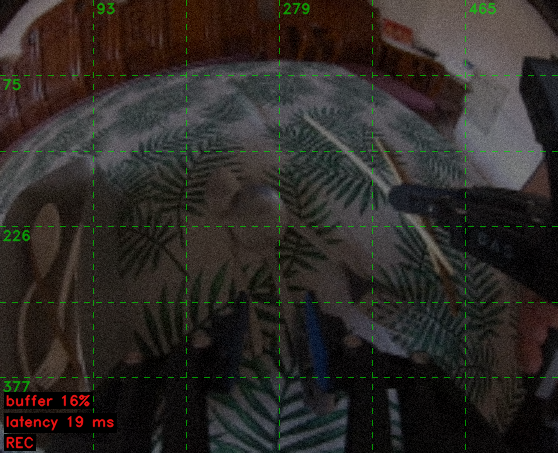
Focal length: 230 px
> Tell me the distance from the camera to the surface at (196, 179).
0.198 m
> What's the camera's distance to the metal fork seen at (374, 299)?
0.145 m
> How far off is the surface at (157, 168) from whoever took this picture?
0.202 m
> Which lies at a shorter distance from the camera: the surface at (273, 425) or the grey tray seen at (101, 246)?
the surface at (273, 425)
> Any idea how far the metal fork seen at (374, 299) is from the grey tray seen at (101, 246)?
0.187 m
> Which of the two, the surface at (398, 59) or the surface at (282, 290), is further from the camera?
the surface at (398, 59)
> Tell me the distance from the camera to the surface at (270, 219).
0.172 m
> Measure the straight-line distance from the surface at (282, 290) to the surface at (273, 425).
0.086 m
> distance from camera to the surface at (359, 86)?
0.435 m
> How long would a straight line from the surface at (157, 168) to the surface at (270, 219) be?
0.129 m
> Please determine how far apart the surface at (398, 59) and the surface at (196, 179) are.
1.452 m
